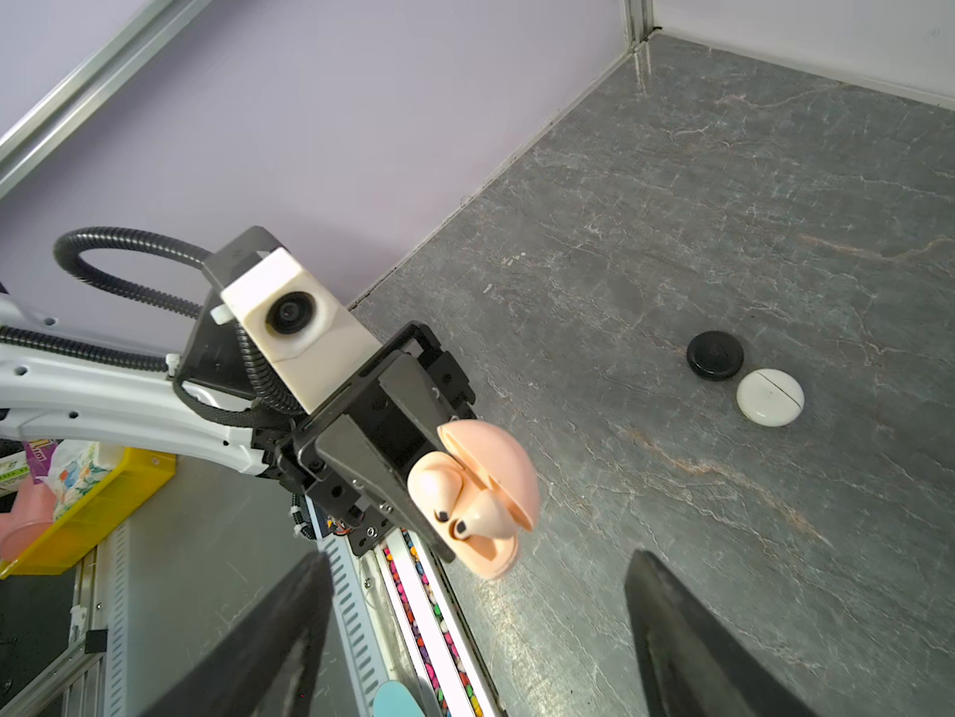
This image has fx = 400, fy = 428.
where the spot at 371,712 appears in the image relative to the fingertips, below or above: below
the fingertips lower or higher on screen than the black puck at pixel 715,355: lower
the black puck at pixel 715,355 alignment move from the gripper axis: right: 23.7 cm, then down: 9.6 cm
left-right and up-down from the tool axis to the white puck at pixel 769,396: right: 26.4 cm, then down: 11.0 cm
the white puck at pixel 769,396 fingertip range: 37.8 cm
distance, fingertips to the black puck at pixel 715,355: 39.0 cm
